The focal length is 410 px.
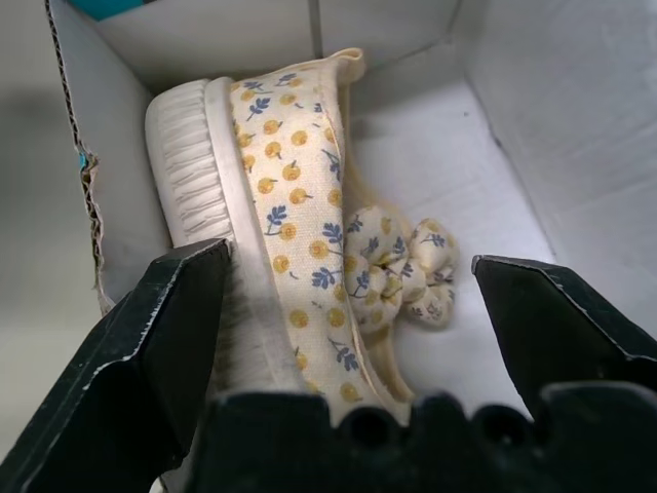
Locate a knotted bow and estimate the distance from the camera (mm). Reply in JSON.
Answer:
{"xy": [400, 272], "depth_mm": 127}

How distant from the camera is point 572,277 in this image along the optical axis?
0.076m

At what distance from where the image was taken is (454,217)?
0.509 feet

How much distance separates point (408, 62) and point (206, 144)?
98 mm

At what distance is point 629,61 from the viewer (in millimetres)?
102

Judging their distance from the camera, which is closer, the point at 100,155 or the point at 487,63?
the point at 100,155

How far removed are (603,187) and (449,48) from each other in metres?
0.085

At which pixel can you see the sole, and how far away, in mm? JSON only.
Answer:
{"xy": [190, 176], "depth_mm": 113}

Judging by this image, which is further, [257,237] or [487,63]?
[487,63]

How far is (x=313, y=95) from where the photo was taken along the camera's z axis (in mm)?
117

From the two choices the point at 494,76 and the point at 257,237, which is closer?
the point at 257,237

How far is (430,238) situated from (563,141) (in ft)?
0.170

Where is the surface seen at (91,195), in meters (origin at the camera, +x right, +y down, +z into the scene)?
(-0.051, -0.011, 0.089)

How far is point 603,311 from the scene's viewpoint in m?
0.067

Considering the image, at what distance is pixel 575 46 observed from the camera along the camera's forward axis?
113 millimetres

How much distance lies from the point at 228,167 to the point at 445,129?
0.309 feet

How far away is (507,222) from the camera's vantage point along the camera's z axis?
15.5cm

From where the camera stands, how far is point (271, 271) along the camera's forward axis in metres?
0.105

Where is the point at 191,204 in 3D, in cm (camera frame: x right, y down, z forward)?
(-3.7, -1.1, 11.2)
